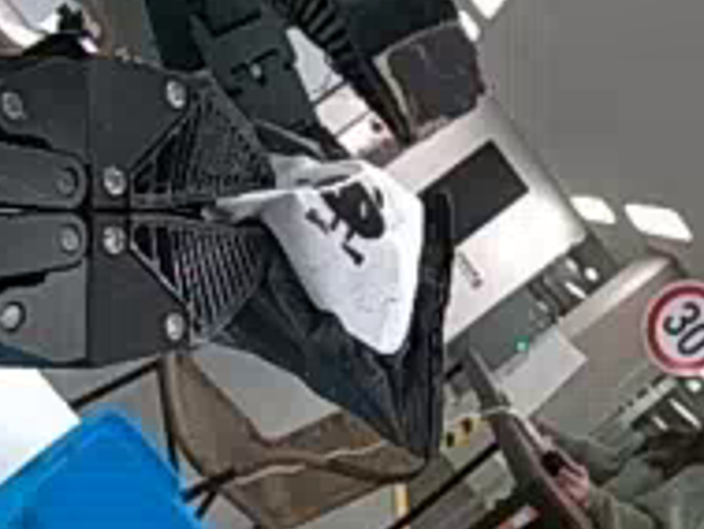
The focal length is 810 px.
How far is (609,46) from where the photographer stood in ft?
14.55

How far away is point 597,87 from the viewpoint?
16.320 feet

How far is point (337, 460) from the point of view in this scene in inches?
72.39

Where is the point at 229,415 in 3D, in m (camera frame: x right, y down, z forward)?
(-0.280, 0.360, 2.080)

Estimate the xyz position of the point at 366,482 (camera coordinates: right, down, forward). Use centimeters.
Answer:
(4.2, 47.8, 184.8)

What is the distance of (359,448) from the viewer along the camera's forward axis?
1.88 metres

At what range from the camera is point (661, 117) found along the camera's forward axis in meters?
4.43

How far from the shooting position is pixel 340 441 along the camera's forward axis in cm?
193.0

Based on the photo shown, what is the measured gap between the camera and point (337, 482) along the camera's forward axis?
1.87 meters

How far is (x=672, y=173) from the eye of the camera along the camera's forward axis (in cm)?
479.1

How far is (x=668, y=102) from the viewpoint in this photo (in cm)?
424.2

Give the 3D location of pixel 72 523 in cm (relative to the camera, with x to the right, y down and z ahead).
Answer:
(-17.5, 16.6, 58.4)
